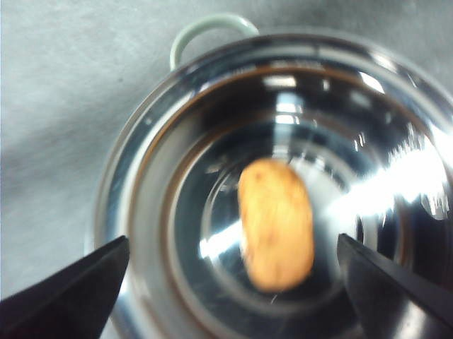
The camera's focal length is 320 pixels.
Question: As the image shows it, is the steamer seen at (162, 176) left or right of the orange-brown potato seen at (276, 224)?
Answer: left

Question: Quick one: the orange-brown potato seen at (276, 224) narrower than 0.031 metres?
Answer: no

